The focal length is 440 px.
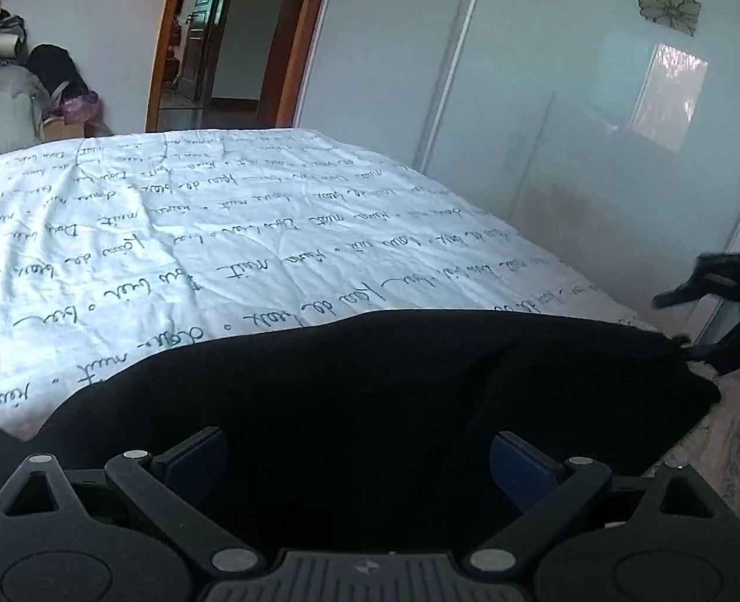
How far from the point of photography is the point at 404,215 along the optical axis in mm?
512

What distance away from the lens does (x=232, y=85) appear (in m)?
3.57

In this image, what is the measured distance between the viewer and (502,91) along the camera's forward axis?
828mm

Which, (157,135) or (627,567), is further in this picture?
(157,135)

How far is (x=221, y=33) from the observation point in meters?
3.36

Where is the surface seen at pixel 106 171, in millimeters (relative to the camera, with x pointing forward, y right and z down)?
(449, -321, -164)

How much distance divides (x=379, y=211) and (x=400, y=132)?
27.42 inches

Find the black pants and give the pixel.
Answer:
(383, 381)

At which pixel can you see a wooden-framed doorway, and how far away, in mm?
(229, 28), 3344 mm

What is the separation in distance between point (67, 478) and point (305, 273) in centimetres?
29.1

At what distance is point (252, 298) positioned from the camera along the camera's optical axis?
0.31 m

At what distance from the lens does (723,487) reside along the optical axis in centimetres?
24.7

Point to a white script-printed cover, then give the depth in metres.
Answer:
[182,241], 0.353 metres

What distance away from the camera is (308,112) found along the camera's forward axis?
149.3 cm

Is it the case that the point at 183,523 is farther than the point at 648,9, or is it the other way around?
the point at 648,9

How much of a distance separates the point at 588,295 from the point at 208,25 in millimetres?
4261

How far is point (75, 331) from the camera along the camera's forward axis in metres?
0.23

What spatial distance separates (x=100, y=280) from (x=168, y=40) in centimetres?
245.4

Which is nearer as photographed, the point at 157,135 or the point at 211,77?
the point at 157,135

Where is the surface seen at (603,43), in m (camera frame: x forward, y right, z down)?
(0.628, 0.434, -0.488)
